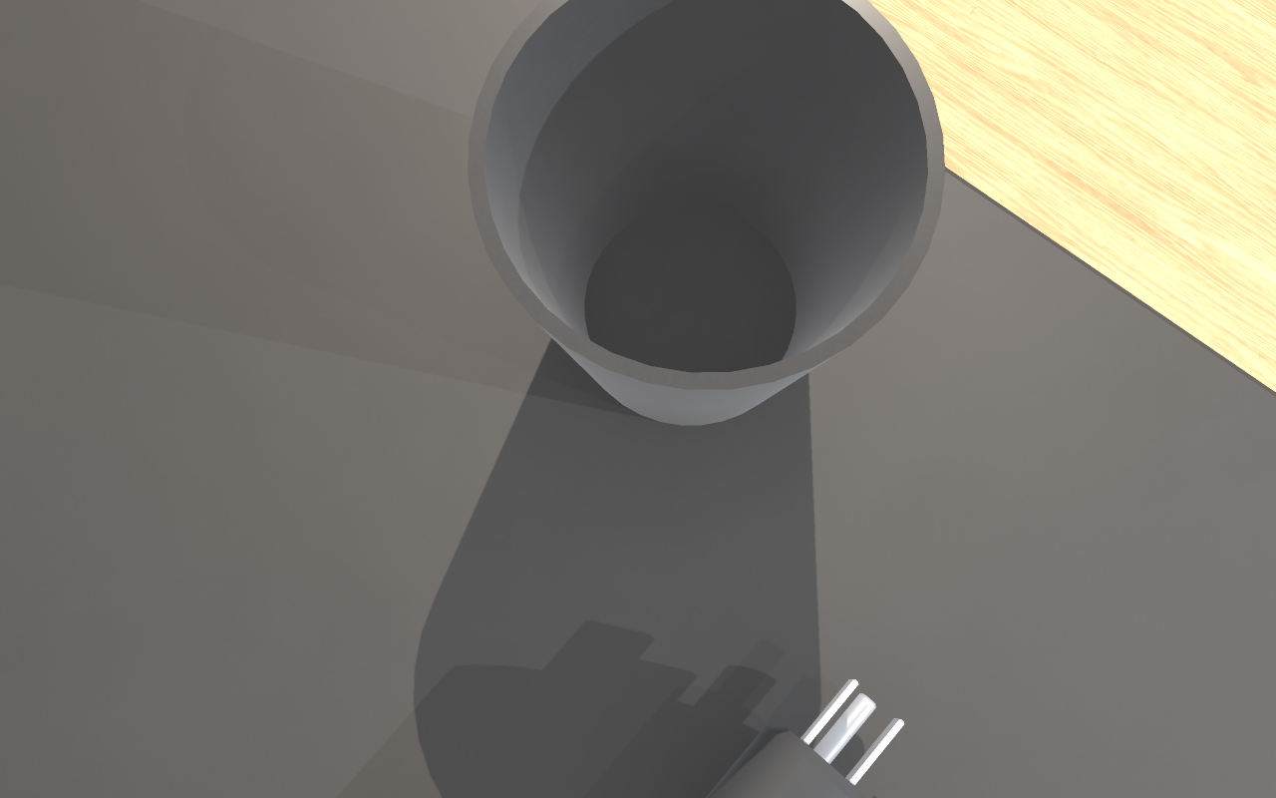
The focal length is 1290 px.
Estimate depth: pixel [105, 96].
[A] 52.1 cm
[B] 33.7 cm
B
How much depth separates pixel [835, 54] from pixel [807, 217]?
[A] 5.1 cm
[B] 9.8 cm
A
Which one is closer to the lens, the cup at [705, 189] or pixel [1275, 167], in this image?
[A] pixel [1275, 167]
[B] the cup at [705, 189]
B
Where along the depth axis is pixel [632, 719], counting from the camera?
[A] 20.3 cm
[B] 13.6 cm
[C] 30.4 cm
C
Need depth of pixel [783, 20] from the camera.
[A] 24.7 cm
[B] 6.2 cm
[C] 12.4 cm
A
